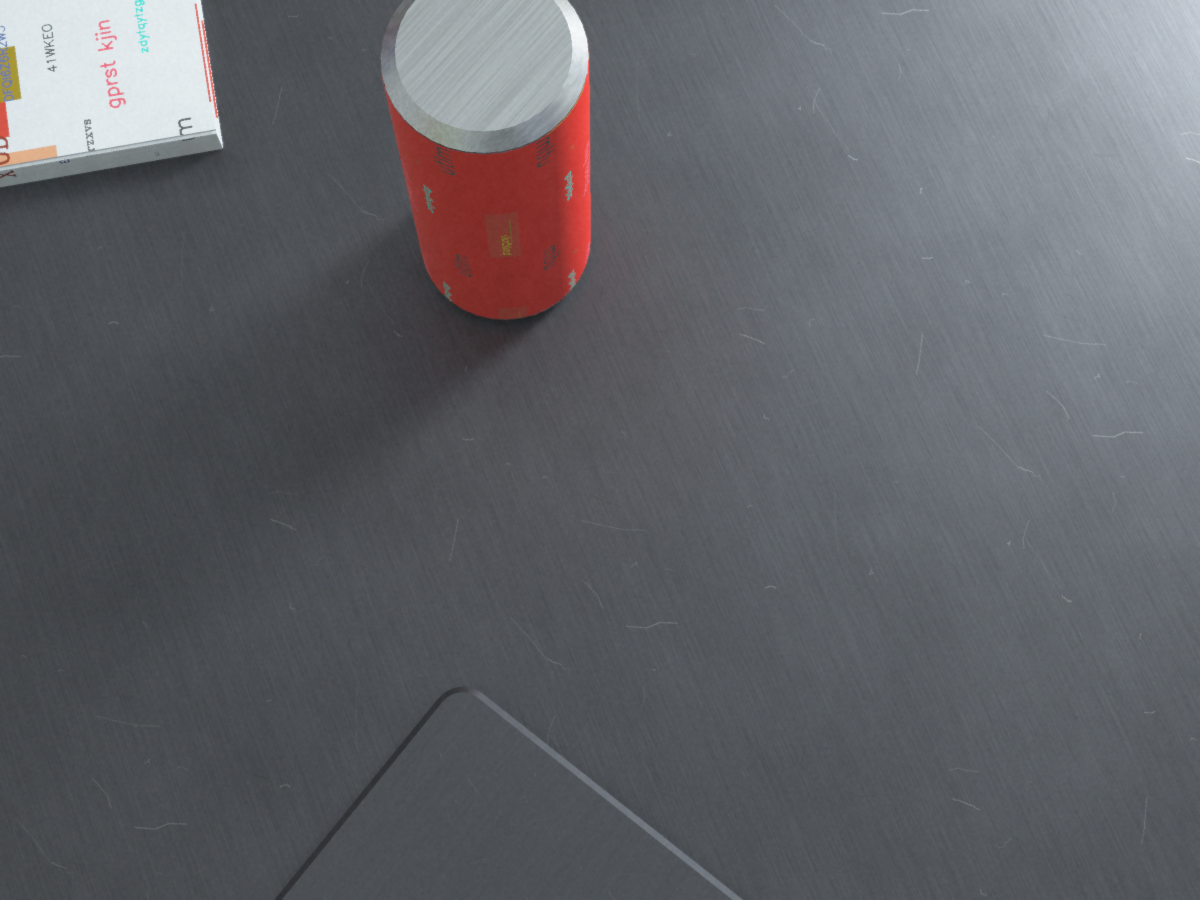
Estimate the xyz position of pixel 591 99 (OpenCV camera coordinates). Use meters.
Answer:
(-0.003, -0.113, 0.667)

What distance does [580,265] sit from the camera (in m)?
0.636

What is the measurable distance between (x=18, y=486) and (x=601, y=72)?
0.739 ft

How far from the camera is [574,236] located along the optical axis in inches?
23.89

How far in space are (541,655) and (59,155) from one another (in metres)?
0.218

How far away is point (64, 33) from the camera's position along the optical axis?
65.9 cm

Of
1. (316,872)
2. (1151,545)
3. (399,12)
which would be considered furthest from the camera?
(1151,545)

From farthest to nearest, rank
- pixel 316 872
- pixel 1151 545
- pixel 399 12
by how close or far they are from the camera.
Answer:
pixel 1151 545, pixel 316 872, pixel 399 12

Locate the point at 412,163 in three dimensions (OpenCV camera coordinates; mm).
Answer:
(-50, -76, 551)

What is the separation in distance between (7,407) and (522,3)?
0.221 m

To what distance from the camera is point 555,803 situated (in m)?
0.594

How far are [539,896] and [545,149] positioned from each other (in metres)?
0.211

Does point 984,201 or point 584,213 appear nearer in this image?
point 584,213

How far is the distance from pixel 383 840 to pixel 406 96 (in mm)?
212

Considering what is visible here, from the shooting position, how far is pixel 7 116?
2.138 feet

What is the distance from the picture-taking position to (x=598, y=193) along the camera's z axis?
0.658m

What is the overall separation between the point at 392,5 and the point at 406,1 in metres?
0.149

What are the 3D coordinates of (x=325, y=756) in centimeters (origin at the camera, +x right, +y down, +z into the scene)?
(-8.1, 9.0, 60.9)

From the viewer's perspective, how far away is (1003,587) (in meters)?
0.623

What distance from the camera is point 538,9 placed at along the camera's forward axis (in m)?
0.528

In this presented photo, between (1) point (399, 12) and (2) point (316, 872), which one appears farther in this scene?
(2) point (316, 872)

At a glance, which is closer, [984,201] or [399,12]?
[399,12]

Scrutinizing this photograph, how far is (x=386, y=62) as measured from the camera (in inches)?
20.72
